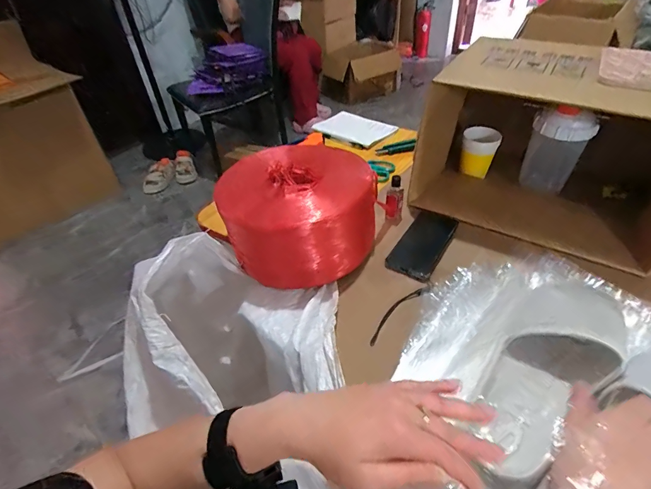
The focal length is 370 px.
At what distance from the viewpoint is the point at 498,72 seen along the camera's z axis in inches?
23.75

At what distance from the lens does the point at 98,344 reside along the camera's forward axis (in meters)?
1.396

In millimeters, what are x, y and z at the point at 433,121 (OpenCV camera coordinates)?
(189, -214, 644)

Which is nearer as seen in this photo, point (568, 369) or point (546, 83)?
point (568, 369)

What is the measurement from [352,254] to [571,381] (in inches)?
12.70

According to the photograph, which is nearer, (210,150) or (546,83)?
(546,83)

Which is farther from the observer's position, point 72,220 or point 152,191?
point 152,191

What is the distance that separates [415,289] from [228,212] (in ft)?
1.089

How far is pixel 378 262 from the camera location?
641mm

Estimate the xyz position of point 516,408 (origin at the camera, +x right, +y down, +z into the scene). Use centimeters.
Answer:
(20.6, 17.6, 39.7)

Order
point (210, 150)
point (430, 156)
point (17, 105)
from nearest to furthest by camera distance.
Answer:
point (430, 156), point (17, 105), point (210, 150)

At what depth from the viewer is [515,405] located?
399mm

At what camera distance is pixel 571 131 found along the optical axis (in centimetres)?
64.0

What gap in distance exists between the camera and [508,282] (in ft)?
1.745

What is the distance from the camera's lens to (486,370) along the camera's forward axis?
42.6 centimetres

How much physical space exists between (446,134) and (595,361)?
1.491 feet

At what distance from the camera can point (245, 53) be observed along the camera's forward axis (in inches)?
73.48

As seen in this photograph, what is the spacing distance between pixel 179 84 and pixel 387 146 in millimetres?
1599

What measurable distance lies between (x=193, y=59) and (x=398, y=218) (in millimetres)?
2084

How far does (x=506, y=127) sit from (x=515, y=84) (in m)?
0.153

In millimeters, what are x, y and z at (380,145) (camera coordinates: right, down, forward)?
(148, -264, 986)

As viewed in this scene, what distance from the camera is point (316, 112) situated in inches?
103.55

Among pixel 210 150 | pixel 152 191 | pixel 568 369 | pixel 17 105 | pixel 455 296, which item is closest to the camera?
pixel 568 369
